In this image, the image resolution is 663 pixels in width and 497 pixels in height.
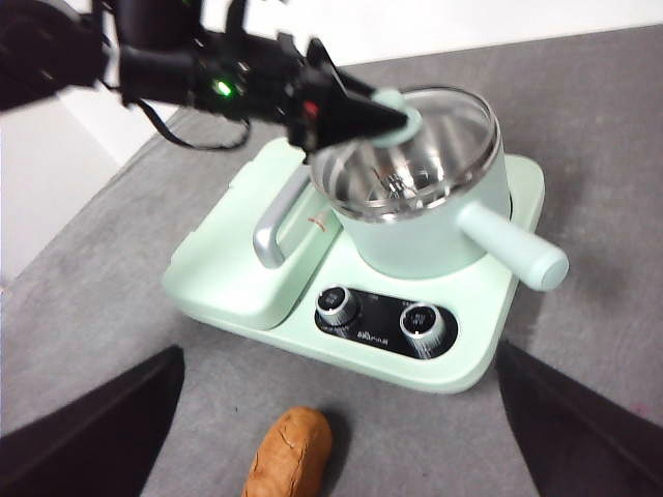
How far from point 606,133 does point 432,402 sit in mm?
352

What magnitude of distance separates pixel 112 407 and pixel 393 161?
0.339 meters

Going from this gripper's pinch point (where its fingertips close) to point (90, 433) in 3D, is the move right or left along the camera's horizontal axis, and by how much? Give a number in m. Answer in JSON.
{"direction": "left", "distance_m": 0.045}

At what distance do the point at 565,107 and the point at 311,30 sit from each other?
493 mm

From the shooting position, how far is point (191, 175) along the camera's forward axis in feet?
2.690

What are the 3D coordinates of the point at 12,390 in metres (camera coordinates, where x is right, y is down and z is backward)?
(-0.436, 0.192, -0.624)

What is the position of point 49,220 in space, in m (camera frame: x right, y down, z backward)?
(-0.867, -0.081, -1.402)

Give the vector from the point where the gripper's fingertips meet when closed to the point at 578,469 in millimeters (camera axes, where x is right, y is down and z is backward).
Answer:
(43, 12, 36)

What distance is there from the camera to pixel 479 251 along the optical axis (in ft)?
1.286

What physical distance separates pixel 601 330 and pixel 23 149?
1.504 m

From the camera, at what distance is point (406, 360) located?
0.368 metres

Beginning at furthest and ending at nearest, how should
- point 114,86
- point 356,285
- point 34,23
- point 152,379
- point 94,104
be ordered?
point 94,104, point 356,285, point 114,86, point 34,23, point 152,379

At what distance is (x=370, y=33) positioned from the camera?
806 mm

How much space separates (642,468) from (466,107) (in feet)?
1.216

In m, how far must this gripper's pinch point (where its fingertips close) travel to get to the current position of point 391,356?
0.262

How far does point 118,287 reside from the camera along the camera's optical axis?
0.684 m

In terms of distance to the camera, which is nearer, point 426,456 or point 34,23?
point 34,23

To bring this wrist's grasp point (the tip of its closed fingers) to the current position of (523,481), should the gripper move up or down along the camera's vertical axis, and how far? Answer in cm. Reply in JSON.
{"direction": "down", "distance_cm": 13.7}

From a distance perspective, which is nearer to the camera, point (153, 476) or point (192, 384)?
point (153, 476)

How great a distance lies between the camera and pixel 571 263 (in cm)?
42.8

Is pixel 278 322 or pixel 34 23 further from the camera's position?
pixel 278 322

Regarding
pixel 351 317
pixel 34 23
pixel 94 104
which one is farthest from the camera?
pixel 94 104

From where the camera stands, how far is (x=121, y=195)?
870mm

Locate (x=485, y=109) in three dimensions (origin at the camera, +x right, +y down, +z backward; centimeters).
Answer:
(11.9, -11.3, -38.4)

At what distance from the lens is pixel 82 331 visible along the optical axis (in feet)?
2.129

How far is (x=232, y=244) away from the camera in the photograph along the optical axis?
49.5 centimetres

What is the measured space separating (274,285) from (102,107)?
46.97 inches
